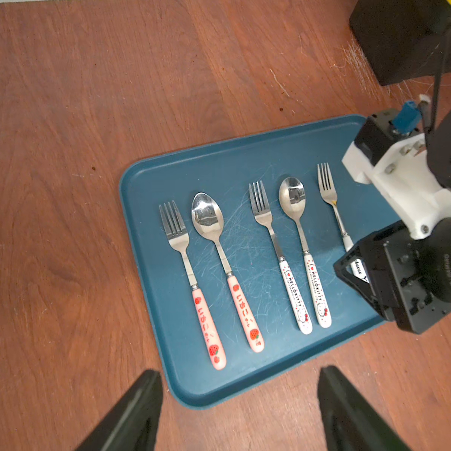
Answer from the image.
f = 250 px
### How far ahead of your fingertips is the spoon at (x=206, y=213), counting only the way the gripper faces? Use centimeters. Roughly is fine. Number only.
21

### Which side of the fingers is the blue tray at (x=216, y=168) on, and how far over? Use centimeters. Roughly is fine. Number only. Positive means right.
-4

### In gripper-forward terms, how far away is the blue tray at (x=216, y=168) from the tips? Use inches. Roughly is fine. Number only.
11

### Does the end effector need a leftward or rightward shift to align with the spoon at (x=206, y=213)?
left

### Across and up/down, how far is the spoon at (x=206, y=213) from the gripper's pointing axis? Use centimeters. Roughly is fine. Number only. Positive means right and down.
-4, 3

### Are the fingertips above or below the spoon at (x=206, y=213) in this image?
below

